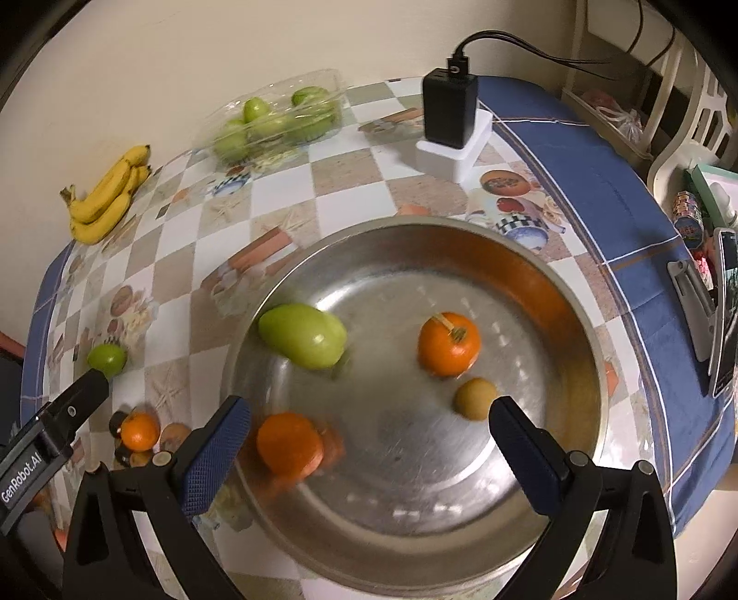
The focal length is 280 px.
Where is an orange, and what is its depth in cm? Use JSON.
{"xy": [449, 342], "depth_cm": 14.8}
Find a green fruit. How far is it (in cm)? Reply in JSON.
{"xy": [306, 334], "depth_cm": 15.9}
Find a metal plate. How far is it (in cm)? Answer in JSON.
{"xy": [421, 509], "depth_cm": 14.3}
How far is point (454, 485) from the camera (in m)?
0.146
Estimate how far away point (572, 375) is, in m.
0.143
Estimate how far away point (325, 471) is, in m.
0.159
